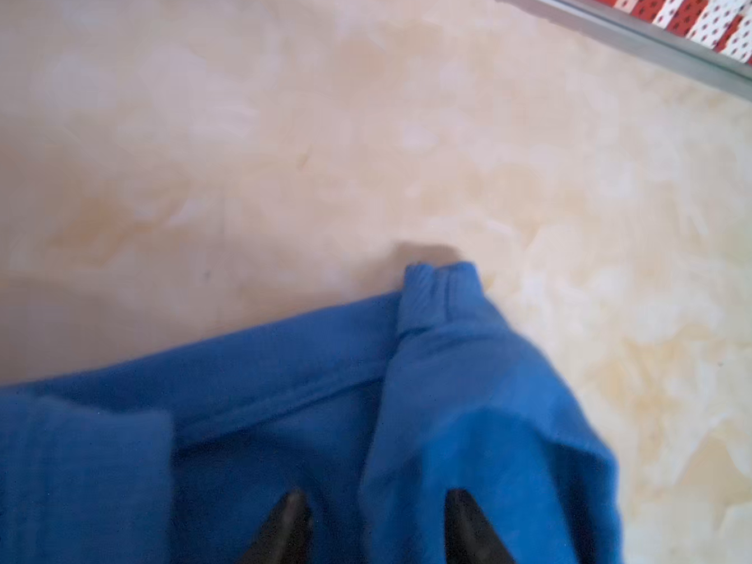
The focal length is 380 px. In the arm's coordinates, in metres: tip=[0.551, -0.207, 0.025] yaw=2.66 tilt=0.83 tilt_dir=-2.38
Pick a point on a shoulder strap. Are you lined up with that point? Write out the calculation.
Shoulder strap: at (435, 290)
Where the gripper would land if it went straight down: (353, 505)
Gap right in the picture ≈ 0.024 m
Gap up in the picture ≈ 0.059 m
Picture right, in the arm's axes = (cos(yaw), sin(yaw)) = (cos(2.66), sin(2.66)) = (-0.886, 0.463)
Picture up, in the arm's axes = (-sin(yaw), cos(yaw)) = (-0.463, -0.886)
Move = gap right × picture right + gap up × picture up = 0.024 × (-0.886, 0.463) + 0.059 × (-0.463, -0.886) = (-0.049, -0.041) m
Target = tip + move = (0.551, -0.207) + (-0.049, -0.041) = (0.502, -0.248) m
Length of the move = √((-0.049)² + (-0.041)²) = 0.064 m
Lined up (within 0.02 m)? 0.064 ≥ 0.02, so no
